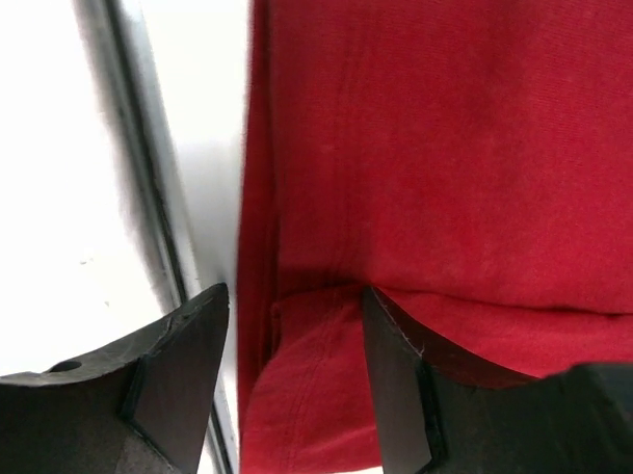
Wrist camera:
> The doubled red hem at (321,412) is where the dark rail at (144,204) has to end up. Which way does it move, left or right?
right
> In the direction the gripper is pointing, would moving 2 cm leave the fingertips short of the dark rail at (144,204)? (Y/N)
N
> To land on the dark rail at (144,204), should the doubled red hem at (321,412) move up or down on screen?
up
